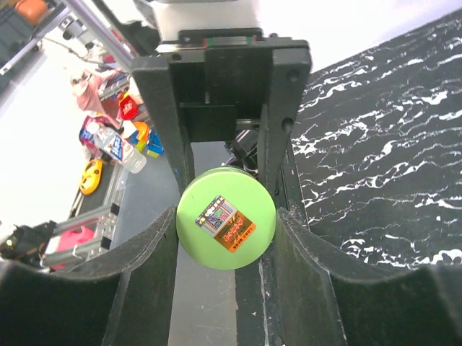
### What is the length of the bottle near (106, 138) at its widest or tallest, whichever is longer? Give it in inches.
Physically, the bottle near (106, 138) is about 7.9 inches in length.

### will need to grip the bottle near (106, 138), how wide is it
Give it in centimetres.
A gripper closing on the bottle near (106, 138) needs an opening of about 6.1 centimetres.

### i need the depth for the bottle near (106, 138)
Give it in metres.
Looking through the camera, the bottle near (106, 138) is about 0.807 metres away.

